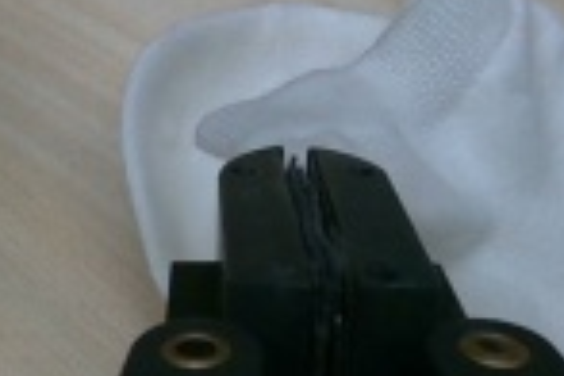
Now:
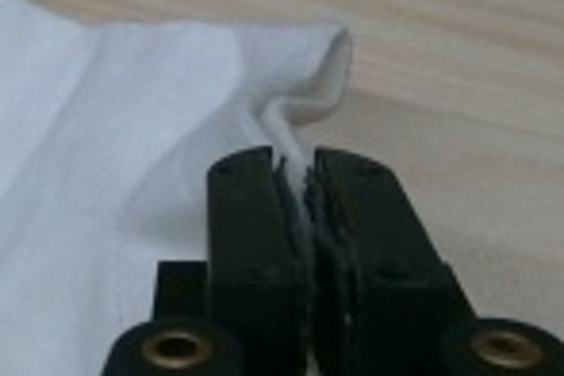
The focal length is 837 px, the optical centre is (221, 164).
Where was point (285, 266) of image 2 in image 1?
on the gripper
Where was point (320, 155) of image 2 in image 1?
on the gripper
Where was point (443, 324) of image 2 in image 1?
on the gripper
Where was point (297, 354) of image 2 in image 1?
on the gripper
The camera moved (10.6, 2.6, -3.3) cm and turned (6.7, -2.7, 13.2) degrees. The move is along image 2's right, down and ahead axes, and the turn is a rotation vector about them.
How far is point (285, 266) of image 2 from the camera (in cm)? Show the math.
Same point in image 1: it moves with the camera, so can't triangulate
Estimated depth ≈ 7.8 cm
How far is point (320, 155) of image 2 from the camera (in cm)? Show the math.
Same point in image 1: it moves with the camera, so can't triangulate
Estimated depth ≈ 10.4 cm
